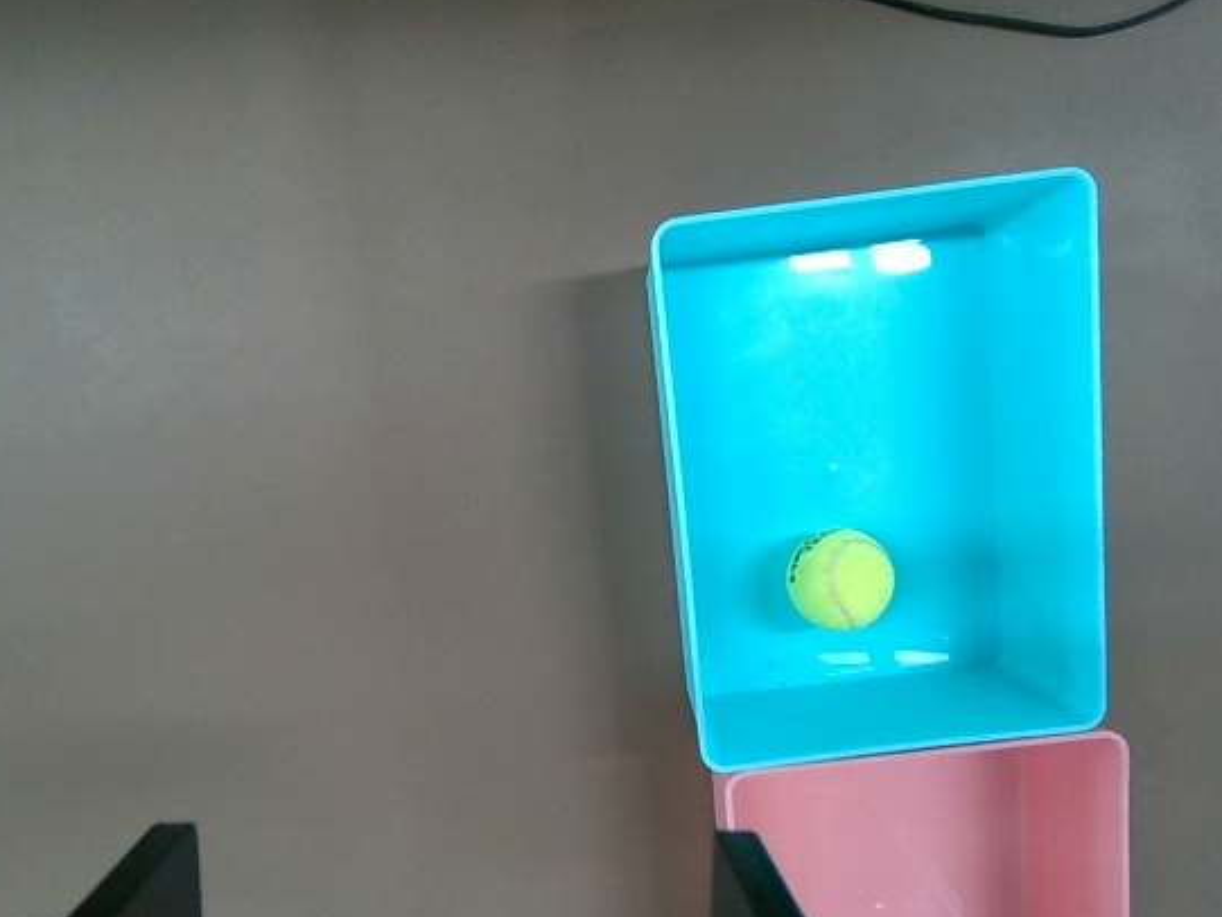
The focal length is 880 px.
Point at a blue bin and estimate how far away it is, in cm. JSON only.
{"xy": [879, 357], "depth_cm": 58.2}
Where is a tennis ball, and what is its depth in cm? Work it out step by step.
Position in the image: (839, 574)
Endpoints: (787, 579), (893, 579)
Span in pixels = 893 - 787 = 106 px
True span: about 6.4 cm
Distance from the camera = focal length * true span / span in pixels = 880 * 6.4 / 106 = 53.1 cm
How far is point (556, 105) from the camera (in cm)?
55.8
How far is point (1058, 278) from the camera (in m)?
0.504
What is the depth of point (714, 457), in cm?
59.4
